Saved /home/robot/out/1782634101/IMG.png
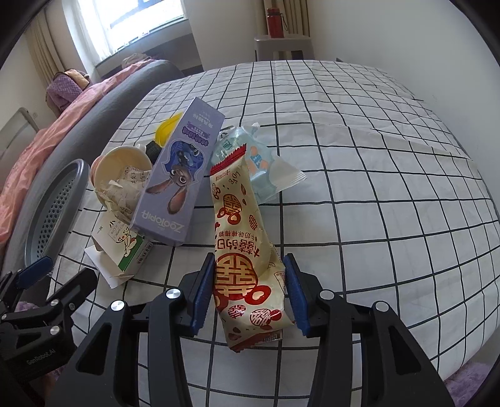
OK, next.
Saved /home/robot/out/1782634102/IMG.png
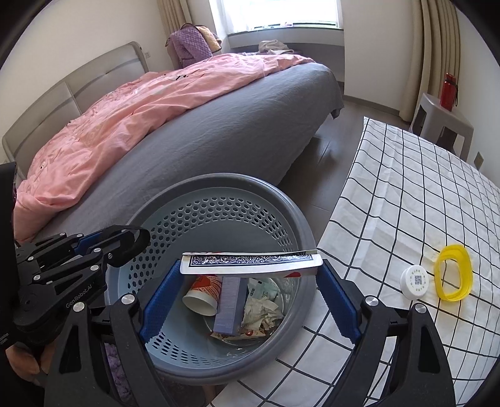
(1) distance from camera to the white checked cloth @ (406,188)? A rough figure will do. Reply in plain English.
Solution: Looks like 226 mm.
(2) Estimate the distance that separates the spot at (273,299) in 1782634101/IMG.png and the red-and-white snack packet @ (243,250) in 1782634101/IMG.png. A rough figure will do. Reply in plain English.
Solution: About 31 mm apart.
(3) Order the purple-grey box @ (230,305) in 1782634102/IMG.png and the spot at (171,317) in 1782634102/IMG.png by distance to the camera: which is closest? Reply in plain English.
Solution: It's the spot at (171,317) in 1782634102/IMG.png.
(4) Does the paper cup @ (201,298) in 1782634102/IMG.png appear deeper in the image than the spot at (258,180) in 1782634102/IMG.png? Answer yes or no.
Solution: yes
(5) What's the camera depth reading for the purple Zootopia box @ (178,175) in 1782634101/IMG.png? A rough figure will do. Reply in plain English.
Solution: Its depth is about 149 mm.
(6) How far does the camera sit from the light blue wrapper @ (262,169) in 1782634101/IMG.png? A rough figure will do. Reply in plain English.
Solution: Around 140 mm.
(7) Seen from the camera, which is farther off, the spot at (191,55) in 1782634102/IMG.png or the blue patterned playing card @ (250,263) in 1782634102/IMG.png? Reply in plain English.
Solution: The more distant is the spot at (191,55) in 1782634102/IMG.png.
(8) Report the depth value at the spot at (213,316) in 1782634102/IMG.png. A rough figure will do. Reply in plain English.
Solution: Depth: 374 mm.
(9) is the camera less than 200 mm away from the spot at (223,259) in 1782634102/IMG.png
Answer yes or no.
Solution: yes
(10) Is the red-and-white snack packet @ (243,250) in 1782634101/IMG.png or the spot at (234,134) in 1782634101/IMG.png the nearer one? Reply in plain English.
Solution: the red-and-white snack packet @ (243,250) in 1782634101/IMG.png
